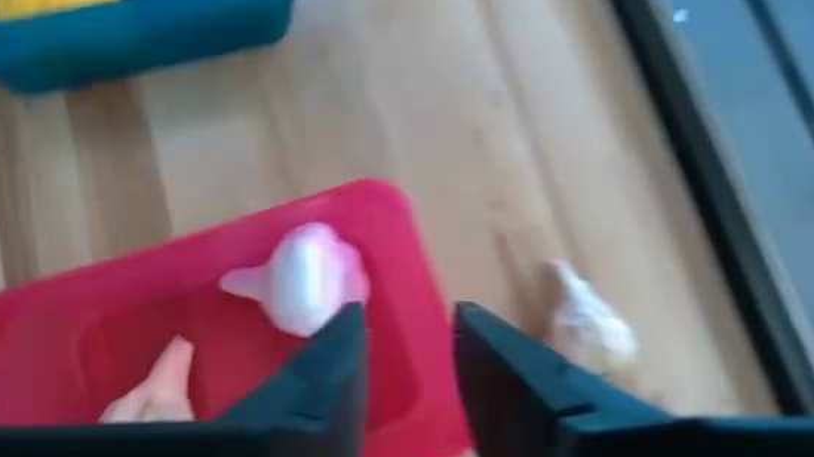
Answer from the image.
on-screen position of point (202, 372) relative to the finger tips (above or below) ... below
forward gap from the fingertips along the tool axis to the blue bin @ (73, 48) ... 16 centimetres
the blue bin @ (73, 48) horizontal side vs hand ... left
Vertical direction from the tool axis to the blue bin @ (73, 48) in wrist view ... up
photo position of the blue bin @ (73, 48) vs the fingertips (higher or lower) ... higher
